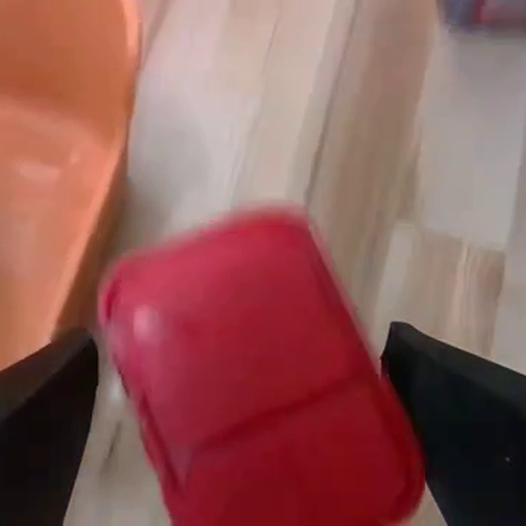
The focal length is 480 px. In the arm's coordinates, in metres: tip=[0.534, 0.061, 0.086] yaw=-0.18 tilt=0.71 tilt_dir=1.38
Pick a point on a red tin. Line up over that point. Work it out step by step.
Red tin: at (250, 367)
Going straight down, the gripper lands at: (239, 350)
Error right in the picture ≈ 0.000 m
Error up in the picture ≈ -0.007 m
Picture right, in the arm's axes = (cos(yaw), sin(yaw)) = (cos(-0.18), sin(-0.18)) = (0.984, -0.179)
Picture up, in the arm's axes = (-sin(yaw), cos(yaw)) = (0.179, 0.984)
Move = error right · picture right + error up · picture up = 0.000 · (0.984, -0.179) + (-0.007) · (0.179, 0.984) = (-0.001, -0.007) m
New position = tip + move = (0.534, 0.061) + (-0.001, -0.007) = (0.533, 0.054) m
Length of the move = √((-0.001)² + (-0.007)²) = 0.007 m
Already lined up (within 0.02 m)? 0.007 < 0.02, so yes
